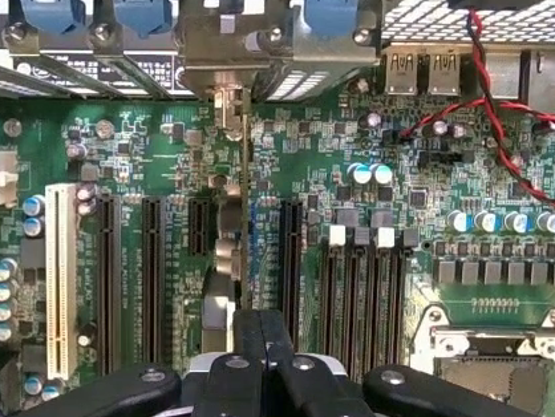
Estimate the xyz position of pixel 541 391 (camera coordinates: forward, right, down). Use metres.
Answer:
(0.257, 0.120, 0.084)

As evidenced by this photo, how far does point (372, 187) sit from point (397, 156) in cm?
1.8

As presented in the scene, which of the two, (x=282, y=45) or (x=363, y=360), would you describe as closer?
(x=282, y=45)

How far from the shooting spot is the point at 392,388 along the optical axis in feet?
0.355

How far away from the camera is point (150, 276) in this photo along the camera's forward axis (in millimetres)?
227

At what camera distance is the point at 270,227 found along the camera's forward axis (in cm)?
23.8

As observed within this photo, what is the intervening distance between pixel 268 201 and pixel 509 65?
110mm

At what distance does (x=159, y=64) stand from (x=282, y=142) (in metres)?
0.100

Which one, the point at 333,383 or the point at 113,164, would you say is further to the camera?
the point at 113,164

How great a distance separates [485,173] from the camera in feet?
0.802

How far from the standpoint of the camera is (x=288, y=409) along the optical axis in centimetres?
10.5

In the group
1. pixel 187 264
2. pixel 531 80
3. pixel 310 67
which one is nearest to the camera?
pixel 310 67

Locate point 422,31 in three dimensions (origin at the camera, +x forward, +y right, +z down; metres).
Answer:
(0.185, 0.050, -0.062)

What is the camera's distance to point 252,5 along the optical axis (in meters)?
0.118

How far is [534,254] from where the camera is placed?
0.819 ft

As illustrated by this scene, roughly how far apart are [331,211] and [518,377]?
11.6 cm

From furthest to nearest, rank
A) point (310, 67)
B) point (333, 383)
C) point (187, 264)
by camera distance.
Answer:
point (187, 264), point (310, 67), point (333, 383)

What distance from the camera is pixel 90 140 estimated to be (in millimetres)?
226

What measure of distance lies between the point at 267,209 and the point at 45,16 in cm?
14.5

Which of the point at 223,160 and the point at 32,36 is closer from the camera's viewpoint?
the point at 32,36

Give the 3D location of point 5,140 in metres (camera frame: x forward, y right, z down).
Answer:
(0.222, -0.122, -0.031)

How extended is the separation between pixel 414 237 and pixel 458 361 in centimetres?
6.8

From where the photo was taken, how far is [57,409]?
0.090 meters
